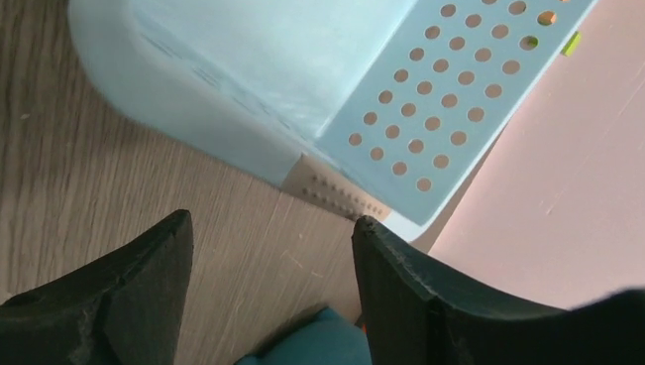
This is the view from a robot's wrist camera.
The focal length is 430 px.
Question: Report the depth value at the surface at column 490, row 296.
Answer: 8.1 cm

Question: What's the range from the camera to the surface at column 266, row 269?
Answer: 31.2 cm

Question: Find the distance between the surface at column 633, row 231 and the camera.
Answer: 53.8 cm

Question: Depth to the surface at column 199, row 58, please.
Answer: 16.6 cm

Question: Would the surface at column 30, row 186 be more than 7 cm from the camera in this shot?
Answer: yes

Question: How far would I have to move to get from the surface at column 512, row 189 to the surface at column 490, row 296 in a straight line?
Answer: 57.4 cm

